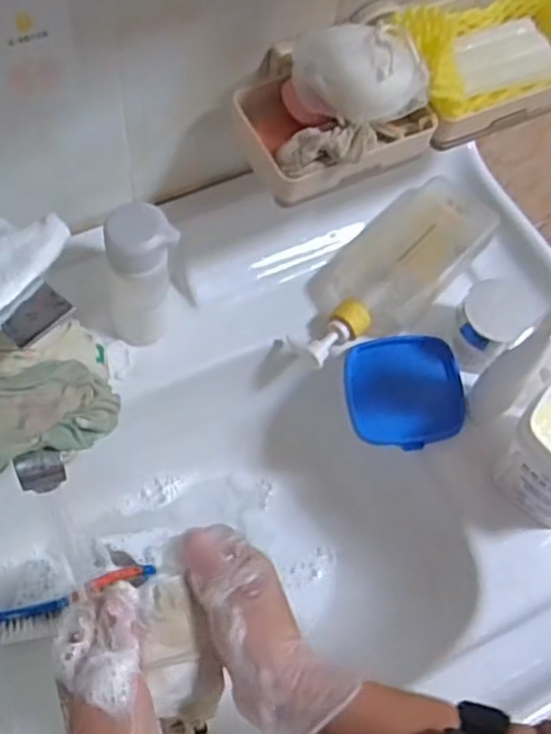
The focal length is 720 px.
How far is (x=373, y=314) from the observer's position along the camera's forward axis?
0.618 m

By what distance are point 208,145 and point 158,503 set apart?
12.46 inches

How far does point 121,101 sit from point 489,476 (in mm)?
394

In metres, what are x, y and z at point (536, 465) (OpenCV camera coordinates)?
(0.184, 0.071, 0.519)

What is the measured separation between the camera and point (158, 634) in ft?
1.310

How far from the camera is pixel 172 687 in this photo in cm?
39.7

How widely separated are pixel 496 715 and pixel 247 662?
135mm

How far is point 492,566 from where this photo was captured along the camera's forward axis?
0.560 meters

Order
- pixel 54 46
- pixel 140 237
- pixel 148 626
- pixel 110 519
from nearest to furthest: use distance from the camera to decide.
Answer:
pixel 148 626, pixel 54 46, pixel 140 237, pixel 110 519

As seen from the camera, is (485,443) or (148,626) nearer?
(148,626)

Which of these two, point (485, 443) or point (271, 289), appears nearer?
point (485, 443)

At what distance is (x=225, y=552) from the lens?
16.66 inches

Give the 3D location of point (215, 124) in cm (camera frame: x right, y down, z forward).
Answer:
(-4.7, -17.9, 56.4)

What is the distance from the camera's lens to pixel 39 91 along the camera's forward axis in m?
0.464

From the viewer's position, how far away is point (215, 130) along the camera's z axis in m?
0.568

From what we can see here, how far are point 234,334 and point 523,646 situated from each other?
33.8cm

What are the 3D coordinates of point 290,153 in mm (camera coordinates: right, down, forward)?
(9, -137, 492)

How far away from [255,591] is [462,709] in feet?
0.419

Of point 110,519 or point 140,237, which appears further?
point 110,519

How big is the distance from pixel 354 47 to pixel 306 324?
225 mm

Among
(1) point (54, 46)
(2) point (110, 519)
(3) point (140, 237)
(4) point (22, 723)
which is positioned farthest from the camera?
(2) point (110, 519)

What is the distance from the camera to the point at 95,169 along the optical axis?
54.9 cm

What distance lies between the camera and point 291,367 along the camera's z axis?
64.4 centimetres
